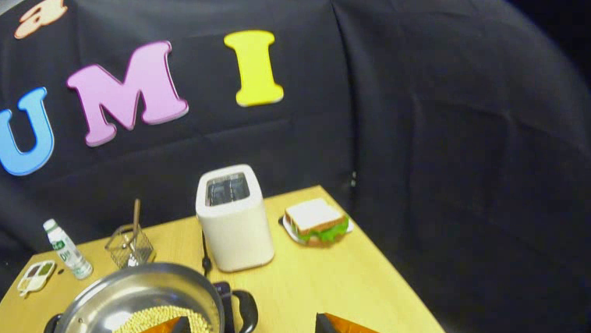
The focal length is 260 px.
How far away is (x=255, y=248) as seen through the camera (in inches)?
17.54

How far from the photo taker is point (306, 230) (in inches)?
19.53

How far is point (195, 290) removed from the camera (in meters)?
0.288

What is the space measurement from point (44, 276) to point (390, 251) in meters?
1.334

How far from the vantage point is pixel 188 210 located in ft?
2.702

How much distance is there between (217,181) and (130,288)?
330 millimetres

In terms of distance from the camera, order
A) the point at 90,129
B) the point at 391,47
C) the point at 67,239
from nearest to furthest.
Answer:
the point at 67,239 < the point at 90,129 < the point at 391,47

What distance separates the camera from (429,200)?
2.632 ft

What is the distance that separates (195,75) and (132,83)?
20.5cm

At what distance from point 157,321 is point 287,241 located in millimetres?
338

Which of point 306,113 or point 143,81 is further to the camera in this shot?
point 306,113

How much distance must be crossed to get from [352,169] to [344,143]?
0.140 metres

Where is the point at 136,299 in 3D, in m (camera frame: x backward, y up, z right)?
(-0.291, -0.239, -0.257)

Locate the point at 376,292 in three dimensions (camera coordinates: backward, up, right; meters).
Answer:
(-0.359, -0.231, 0.149)

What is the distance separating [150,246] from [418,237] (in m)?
0.923

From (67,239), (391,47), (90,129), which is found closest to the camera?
(67,239)

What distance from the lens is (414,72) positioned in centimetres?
73.1

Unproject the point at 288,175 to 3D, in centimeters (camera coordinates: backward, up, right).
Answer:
(-94.5, -3.6, -2.7)

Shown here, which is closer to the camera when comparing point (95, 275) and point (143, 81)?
point (95, 275)

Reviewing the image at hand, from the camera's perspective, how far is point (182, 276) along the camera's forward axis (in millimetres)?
299

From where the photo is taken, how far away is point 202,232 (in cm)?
60.4

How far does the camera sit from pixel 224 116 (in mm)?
798

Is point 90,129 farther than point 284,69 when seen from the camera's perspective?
No
